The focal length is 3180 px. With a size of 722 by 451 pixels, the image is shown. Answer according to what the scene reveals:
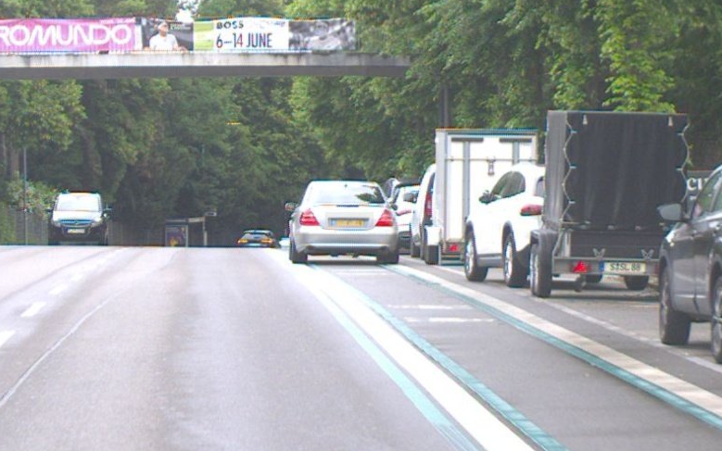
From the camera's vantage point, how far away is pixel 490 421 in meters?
18.6

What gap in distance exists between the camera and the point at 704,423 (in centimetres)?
1858

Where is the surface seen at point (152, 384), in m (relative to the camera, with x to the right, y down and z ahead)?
(-1.40, 1.06, 21.34)

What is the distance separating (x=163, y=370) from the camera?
894 inches

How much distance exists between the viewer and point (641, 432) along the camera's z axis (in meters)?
17.9

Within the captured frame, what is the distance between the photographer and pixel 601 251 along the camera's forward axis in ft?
119

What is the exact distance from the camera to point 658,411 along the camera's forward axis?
19740 millimetres

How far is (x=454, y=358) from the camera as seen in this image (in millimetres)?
24327

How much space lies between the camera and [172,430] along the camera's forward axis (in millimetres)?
17734

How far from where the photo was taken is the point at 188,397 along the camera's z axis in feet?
65.7

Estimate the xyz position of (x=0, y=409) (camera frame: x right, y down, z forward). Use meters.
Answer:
(-2.17, 1.10, 19.06)

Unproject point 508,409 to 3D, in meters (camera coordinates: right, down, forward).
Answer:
(0.89, 1.11, 19.34)
